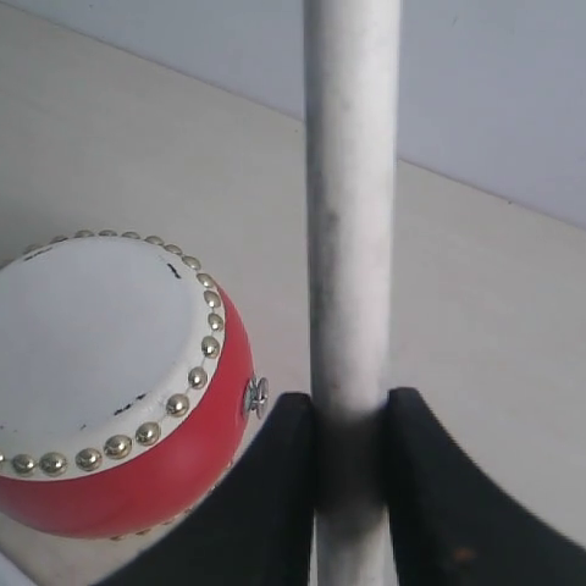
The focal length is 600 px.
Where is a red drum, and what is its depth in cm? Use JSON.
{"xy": [105, 387], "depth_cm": 23.4}
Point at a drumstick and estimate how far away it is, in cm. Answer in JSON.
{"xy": [353, 36], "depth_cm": 8.0}
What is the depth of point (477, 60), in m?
0.394
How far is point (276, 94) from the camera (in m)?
0.516
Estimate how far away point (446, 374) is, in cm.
37.2
